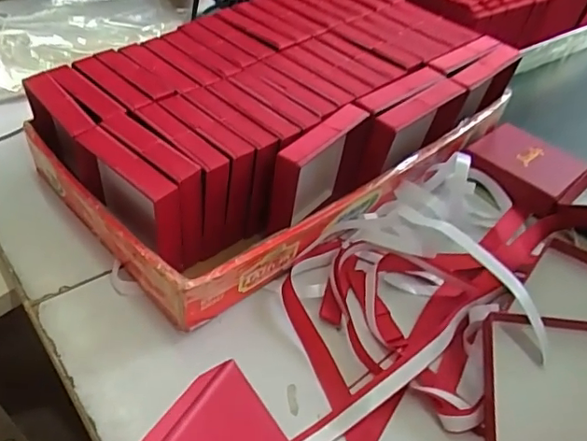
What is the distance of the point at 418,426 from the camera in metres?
0.36

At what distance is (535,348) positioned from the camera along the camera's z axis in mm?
389

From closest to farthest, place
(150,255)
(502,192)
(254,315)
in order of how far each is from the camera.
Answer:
(150,255) → (254,315) → (502,192)

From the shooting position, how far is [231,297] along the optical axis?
15.41 inches

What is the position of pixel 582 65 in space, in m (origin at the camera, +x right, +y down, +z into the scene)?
(0.381, -0.204, 0.813)

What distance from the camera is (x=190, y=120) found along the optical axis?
0.41 m

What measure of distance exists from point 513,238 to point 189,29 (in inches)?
13.56

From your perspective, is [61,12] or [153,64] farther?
[61,12]

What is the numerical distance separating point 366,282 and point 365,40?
9.38 inches

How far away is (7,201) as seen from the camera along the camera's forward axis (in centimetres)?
45.7

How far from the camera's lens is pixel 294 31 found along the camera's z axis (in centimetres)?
52.9

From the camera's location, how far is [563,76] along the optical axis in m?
0.79

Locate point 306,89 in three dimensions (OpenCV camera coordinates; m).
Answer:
(0.008, -0.108, 0.467)

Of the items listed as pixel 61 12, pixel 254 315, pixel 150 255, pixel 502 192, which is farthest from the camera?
pixel 61 12

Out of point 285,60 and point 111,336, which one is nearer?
point 111,336

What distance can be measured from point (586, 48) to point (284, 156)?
2.003 feet

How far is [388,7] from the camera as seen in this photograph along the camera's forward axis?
23.44 inches

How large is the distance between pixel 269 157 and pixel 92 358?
19.3 cm

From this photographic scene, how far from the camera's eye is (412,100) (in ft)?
1.51

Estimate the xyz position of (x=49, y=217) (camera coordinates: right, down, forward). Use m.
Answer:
(-0.215, -0.004, 0.453)

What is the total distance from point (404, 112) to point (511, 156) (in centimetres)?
15.3

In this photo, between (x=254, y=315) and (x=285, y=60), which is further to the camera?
(x=285, y=60)

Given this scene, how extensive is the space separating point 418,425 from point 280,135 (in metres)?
0.22
